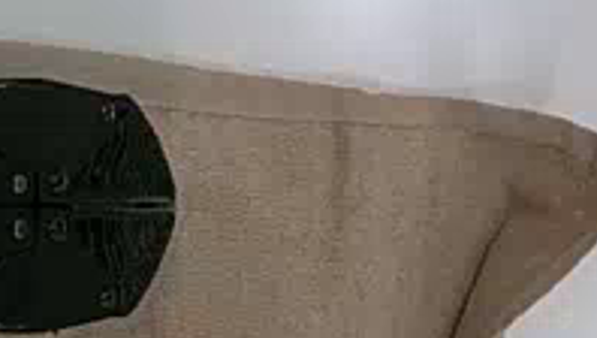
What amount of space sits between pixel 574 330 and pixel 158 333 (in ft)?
0.939

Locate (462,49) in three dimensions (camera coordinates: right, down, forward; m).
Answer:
(0.091, -0.066, 0.355)

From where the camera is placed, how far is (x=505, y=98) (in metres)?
0.374

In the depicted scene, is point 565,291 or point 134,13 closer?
point 134,13

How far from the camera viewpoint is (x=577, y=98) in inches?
16.27

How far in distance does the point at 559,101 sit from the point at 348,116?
6.35 inches

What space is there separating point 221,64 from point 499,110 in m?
0.167

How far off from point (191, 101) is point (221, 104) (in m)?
0.014

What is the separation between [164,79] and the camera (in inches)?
10.94

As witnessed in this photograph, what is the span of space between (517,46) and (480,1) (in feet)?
0.128

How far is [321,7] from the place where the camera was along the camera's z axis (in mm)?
311

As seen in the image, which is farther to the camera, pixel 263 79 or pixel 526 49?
pixel 526 49

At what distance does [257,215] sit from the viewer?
1.014 ft

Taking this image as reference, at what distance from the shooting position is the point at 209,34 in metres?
0.285

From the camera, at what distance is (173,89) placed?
28.1 cm

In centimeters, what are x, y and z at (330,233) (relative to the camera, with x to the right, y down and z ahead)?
(1.7, 3.3, 32.8)

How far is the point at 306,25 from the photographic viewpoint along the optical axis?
308 millimetres

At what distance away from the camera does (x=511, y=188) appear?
0.374 metres

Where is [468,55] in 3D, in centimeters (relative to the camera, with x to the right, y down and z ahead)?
(9.5, -6.3, 35.8)

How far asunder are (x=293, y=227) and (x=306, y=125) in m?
0.050

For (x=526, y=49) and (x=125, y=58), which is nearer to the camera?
(x=125, y=58)
